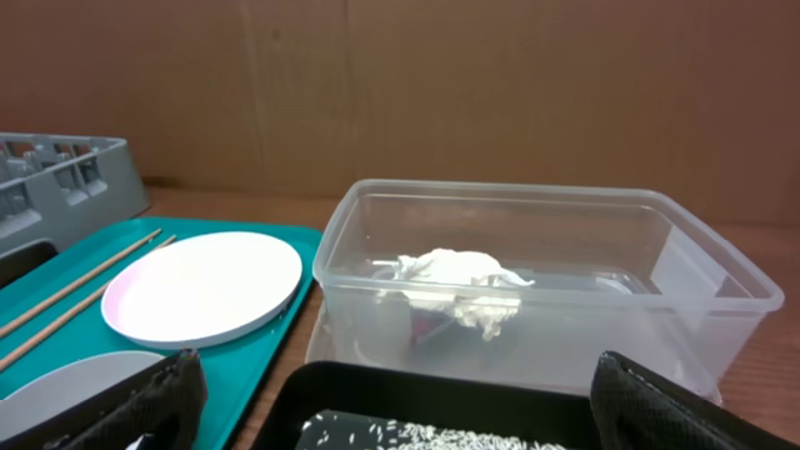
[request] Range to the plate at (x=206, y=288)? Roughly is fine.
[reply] 42 cm, roughly.
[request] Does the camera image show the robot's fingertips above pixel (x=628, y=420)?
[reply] Yes.
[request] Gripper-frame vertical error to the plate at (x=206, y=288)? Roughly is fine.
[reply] Move the gripper 17 cm down.
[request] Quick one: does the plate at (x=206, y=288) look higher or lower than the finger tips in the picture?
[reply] The plate at (x=206, y=288) is higher in the picture.
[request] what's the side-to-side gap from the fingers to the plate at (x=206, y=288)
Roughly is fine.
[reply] Probably 20 cm to the left.
